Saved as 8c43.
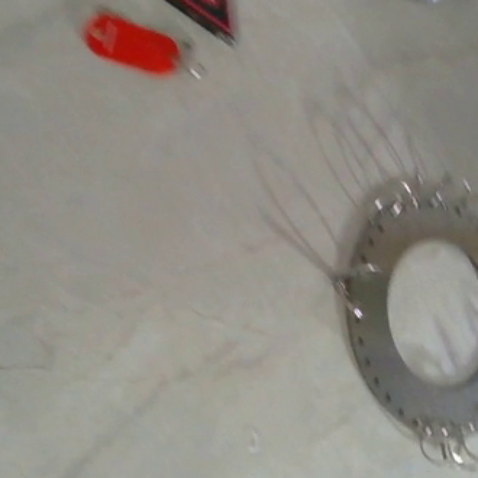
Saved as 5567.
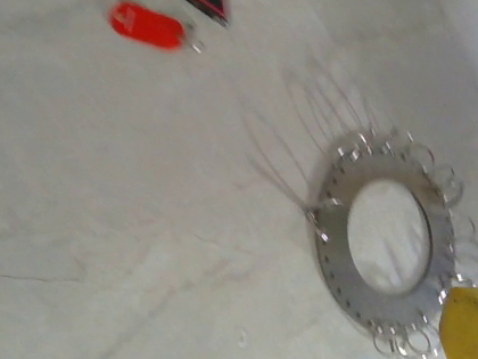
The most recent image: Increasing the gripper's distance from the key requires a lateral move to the right.
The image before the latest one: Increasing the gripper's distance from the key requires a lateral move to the right.
